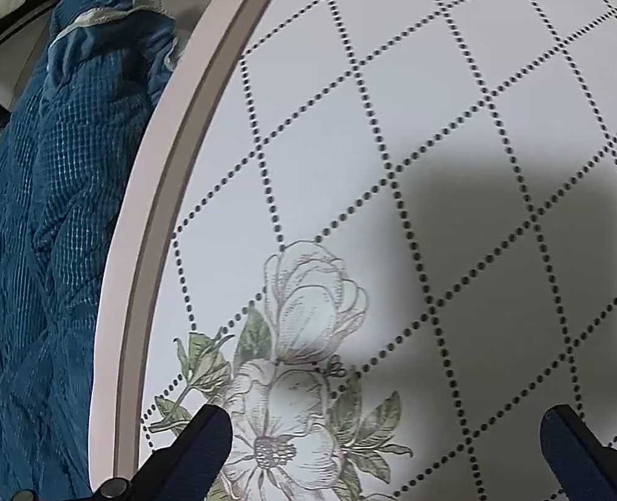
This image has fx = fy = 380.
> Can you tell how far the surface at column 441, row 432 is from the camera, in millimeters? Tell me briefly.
Roughly 145 mm from the viewpoint.
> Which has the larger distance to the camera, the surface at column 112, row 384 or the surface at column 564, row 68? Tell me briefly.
The surface at column 112, row 384.
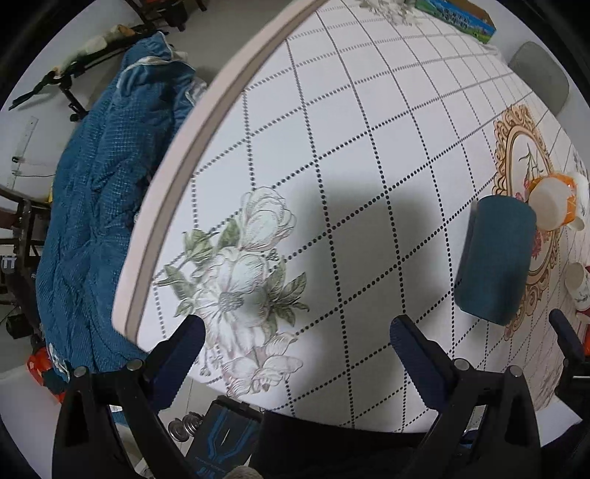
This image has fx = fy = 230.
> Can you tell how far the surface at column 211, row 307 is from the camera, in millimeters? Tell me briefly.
Roughly 184 mm from the viewpoint.
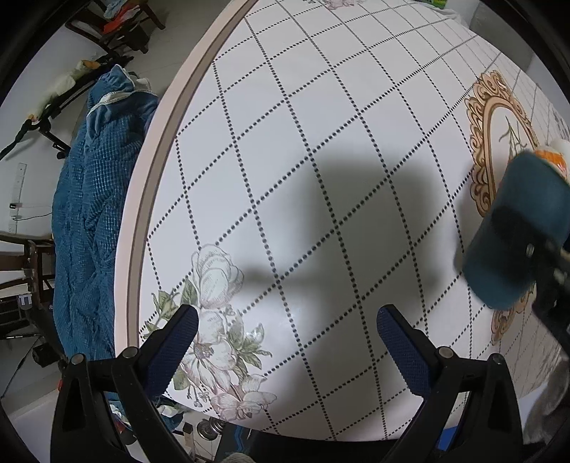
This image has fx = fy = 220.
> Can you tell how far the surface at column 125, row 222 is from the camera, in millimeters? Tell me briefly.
Roughly 185 mm from the viewpoint.
